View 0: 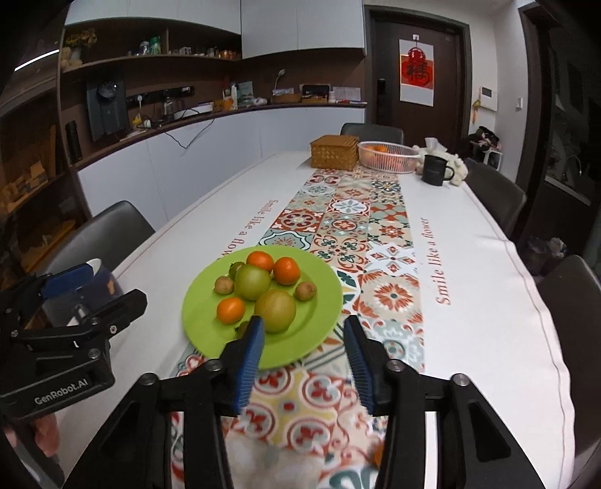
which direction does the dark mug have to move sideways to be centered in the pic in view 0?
left

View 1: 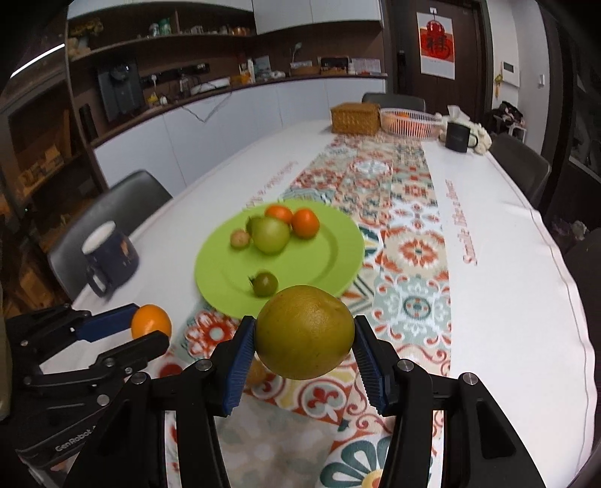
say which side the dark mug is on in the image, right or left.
right

